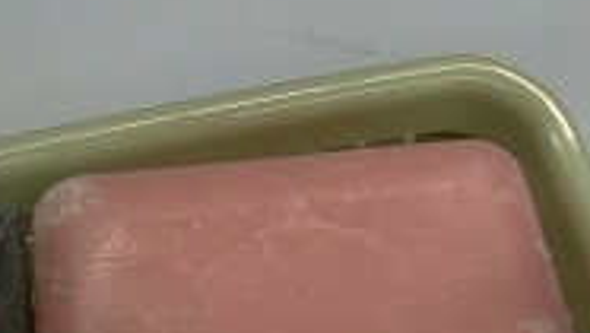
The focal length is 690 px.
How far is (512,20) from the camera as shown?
177 mm

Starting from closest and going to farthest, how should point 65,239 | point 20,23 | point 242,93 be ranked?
point 65,239 < point 242,93 < point 20,23

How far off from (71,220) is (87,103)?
0.07 meters

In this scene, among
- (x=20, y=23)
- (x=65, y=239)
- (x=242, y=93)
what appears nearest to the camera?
(x=65, y=239)

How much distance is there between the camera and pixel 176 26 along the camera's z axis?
166 mm

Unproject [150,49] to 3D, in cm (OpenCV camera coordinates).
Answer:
(-3.4, -2.8, 16.2)

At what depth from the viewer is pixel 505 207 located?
0.10m

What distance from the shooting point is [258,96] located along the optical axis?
12.3 cm

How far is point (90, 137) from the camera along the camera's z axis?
4.57 inches

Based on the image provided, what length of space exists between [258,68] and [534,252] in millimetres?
84

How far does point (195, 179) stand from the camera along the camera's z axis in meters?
0.10

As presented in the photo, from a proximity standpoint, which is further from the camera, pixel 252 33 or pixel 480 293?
pixel 252 33

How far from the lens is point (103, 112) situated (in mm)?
154

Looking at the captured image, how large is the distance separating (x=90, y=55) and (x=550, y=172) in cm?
10.3

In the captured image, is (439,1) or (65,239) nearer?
(65,239)

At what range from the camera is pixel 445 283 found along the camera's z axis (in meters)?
0.10

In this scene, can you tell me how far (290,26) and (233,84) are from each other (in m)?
0.02

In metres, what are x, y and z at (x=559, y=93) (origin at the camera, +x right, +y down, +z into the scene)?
(0.063, -0.017, 0.170)

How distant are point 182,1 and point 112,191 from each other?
3.27 inches

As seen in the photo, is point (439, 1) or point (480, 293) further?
point (439, 1)

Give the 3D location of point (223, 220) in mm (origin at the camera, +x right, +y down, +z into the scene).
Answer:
(-10, 8, 98)

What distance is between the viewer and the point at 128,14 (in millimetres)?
166
